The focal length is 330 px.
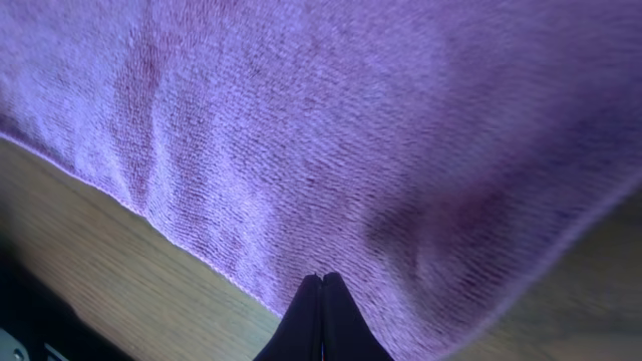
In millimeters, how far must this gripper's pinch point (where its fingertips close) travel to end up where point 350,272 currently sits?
25

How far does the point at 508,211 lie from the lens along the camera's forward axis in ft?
0.303

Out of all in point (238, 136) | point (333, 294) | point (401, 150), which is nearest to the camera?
point (333, 294)

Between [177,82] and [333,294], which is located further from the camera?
[177,82]

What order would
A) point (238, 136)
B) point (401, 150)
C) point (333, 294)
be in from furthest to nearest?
point (238, 136)
point (401, 150)
point (333, 294)

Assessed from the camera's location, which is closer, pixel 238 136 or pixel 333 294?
pixel 333 294

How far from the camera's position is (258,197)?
126mm

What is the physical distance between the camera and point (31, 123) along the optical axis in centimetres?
17.7

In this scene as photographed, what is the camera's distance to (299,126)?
111 millimetres

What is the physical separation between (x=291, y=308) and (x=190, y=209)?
0.088 meters

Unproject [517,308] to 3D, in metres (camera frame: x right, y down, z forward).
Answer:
(0.062, 0.040, 0.100)

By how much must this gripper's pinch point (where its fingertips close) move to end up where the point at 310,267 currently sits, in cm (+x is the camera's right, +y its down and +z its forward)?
(-0.3, -0.1, 3.0)

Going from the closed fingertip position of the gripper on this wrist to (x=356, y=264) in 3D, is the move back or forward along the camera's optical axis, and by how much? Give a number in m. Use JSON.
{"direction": "forward", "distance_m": 0.020}

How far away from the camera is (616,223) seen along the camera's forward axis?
0.083 m

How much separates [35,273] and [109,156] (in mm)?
166

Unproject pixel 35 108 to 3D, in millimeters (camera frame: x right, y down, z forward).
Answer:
(-151, -38, 172)

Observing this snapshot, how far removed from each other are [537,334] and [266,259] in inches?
3.80

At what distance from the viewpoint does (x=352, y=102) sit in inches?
3.99

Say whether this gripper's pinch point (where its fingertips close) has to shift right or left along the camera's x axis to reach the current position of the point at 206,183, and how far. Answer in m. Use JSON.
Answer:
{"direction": "left", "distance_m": 0.046}

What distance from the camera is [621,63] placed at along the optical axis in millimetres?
73

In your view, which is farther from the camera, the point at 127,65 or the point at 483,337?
the point at 127,65

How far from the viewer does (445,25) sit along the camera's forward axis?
8.5 centimetres

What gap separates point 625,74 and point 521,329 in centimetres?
7.7

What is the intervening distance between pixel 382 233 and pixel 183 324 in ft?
0.449

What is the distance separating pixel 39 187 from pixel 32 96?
0.061 metres

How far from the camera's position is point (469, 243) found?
0.324 feet

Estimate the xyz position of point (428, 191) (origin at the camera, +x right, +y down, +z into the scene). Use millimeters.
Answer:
(34, 4, 100)
